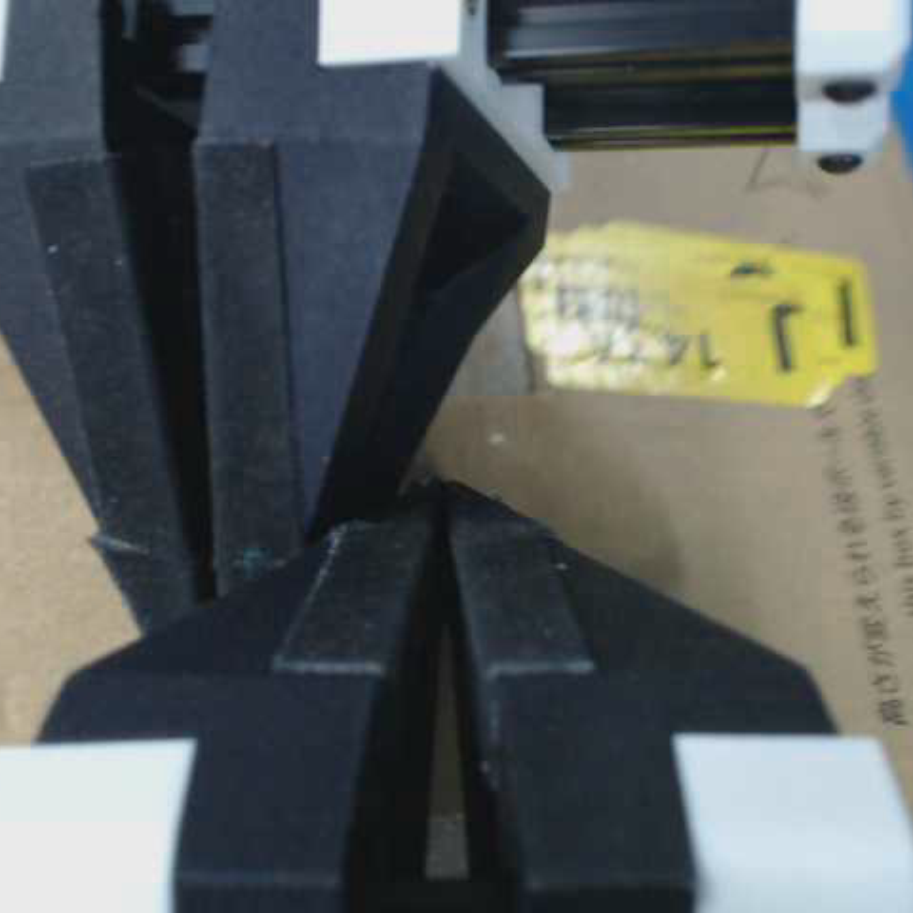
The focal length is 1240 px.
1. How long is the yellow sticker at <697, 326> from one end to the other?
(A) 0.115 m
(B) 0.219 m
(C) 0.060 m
C
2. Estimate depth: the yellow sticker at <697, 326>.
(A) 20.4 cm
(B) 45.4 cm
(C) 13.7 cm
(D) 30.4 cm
A
